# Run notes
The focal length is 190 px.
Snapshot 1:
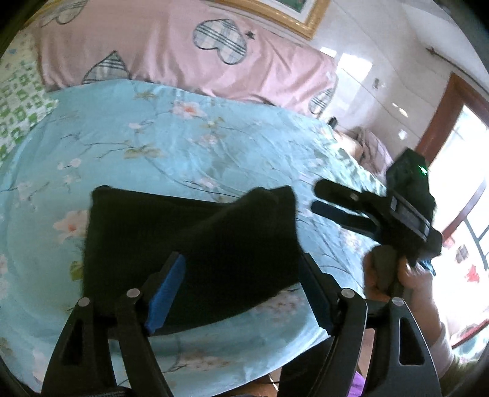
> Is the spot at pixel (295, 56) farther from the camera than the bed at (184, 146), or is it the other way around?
spot at pixel (295, 56)
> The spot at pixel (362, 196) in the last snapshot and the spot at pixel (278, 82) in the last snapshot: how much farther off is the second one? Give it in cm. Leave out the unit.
51
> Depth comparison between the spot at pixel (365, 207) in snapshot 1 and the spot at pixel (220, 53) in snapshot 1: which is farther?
spot at pixel (220, 53) in snapshot 1
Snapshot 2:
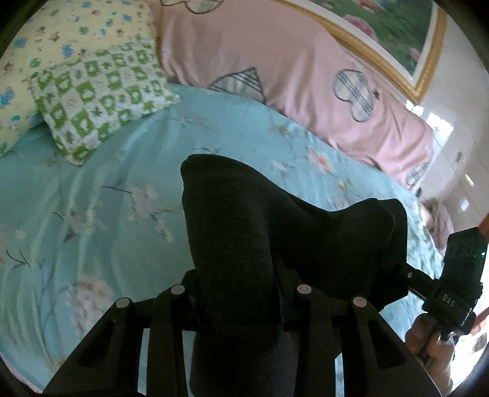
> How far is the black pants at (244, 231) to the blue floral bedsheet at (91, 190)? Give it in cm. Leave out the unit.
25
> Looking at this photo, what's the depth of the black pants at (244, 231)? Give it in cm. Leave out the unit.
11
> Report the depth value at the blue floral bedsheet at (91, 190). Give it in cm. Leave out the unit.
21
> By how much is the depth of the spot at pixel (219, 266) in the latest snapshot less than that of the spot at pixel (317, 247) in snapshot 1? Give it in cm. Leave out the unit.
19
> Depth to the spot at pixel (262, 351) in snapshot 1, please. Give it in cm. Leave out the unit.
16
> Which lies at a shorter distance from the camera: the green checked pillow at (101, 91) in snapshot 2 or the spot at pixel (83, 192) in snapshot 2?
spot at pixel (83, 192) in snapshot 2
